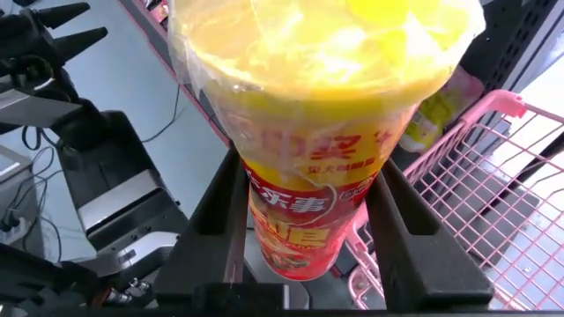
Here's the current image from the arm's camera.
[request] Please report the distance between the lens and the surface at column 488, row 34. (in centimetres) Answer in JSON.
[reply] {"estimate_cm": 41.0}
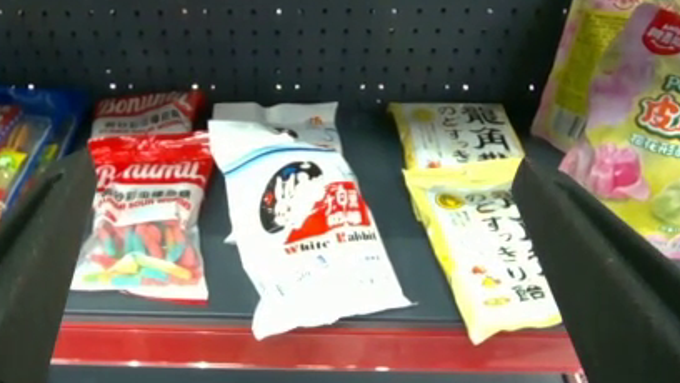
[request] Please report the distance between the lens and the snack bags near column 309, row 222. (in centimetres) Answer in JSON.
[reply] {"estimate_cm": 47.5}
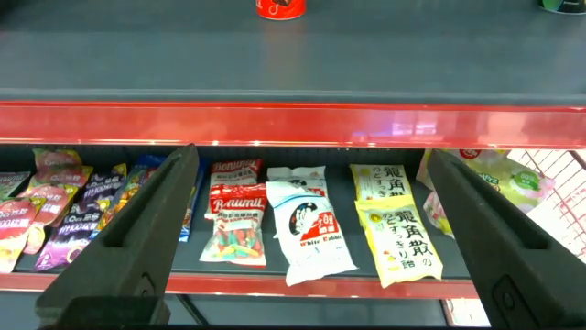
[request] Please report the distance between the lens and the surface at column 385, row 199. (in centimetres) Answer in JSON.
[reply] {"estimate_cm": 67.0}
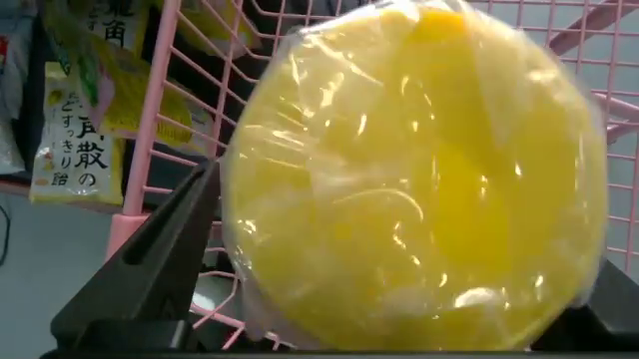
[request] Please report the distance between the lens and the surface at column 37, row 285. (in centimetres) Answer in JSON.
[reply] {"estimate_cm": 109.4}
